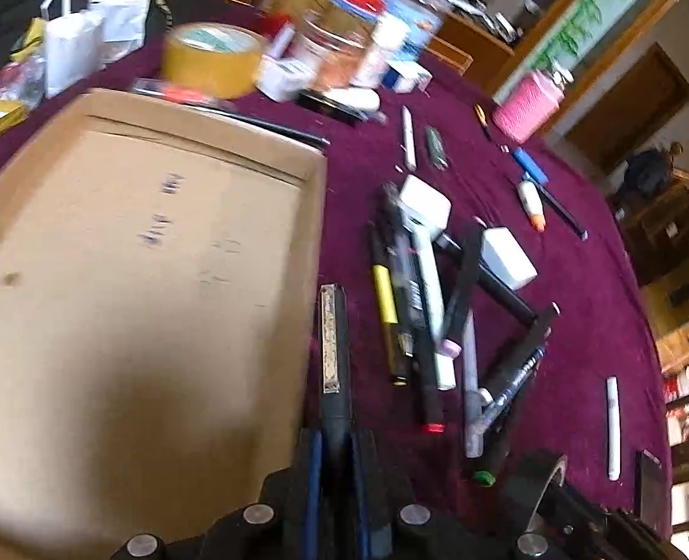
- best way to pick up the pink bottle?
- Grip around the body, keep it upright.
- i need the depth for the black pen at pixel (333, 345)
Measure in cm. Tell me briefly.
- Roughly 13.4 cm from the viewpoint.
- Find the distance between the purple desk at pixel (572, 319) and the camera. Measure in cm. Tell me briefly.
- 39.7 cm from the camera.
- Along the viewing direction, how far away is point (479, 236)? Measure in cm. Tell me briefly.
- 32.5 cm from the camera.
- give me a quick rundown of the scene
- A table with a dark purple cloth is covered in pens and markers, with a loose pile of them near the middle. An open cardboard box takes up the left side, and a roll of yellow tape, jars and other items sit toward the back. A pink bottle stands near the far edge, and there's wooden furniture in the background.
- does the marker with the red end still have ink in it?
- Can't tell from a photo how much ink is left in it.
